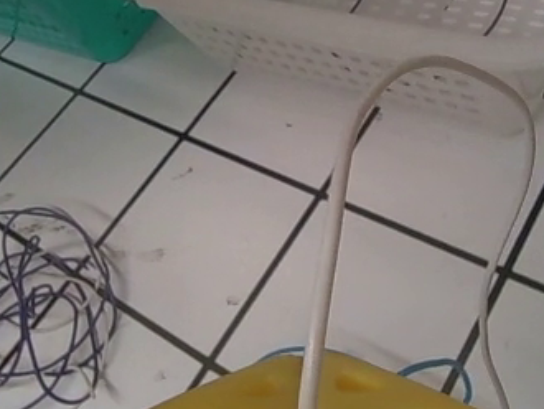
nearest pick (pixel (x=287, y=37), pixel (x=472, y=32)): Pixel (x=287, y=37)
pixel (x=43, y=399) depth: 12.9 inches
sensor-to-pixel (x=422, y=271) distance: 11.8 inches
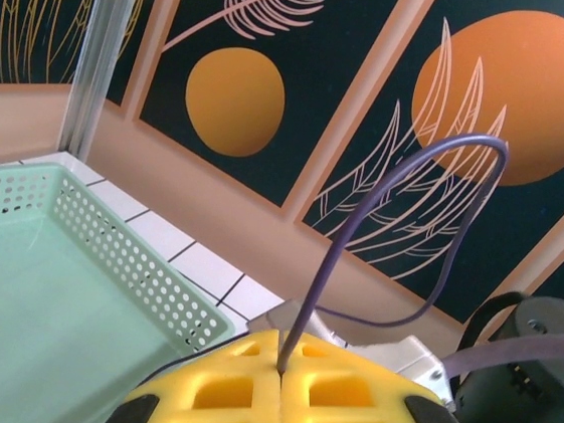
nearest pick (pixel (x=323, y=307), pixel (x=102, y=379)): Pixel (x=102, y=379)
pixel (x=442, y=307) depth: 25.4 inches
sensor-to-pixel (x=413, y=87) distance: 22.2 inches
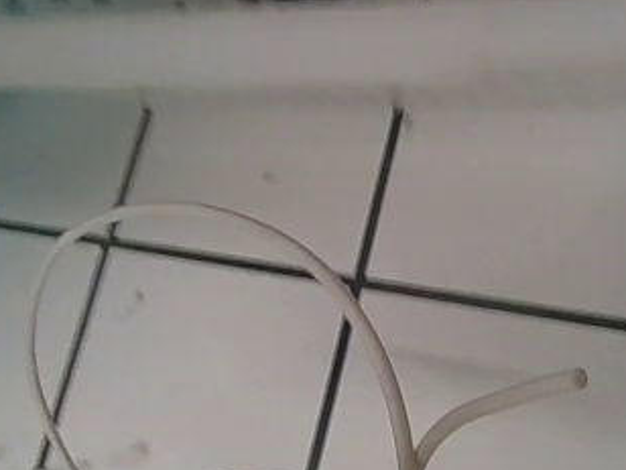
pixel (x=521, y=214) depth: 9.5 inches
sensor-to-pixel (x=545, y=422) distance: 8.6 inches
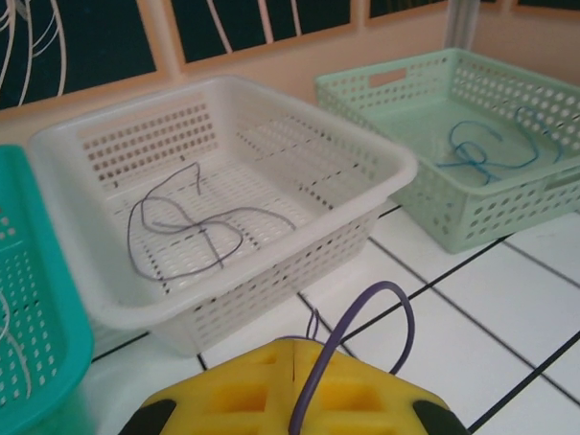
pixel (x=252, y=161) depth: 20.1 inches
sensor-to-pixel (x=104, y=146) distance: 18.1 inches
